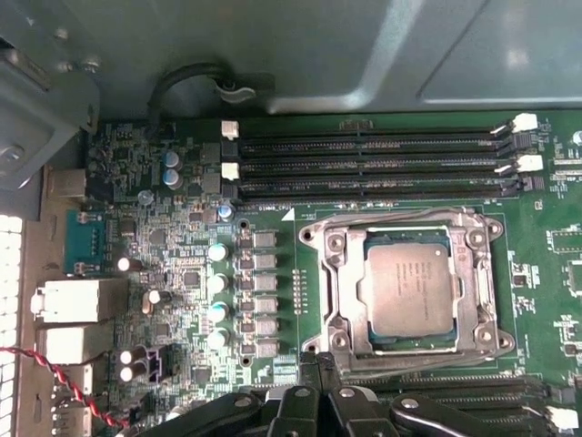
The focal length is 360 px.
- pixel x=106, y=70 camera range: 14.3 cm
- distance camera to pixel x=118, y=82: 15.2 cm
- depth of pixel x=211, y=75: 15.4 cm
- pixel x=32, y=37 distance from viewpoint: 11.1 cm
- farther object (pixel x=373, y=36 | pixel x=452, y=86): pixel x=452, y=86
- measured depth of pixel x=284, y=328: 17.5 cm
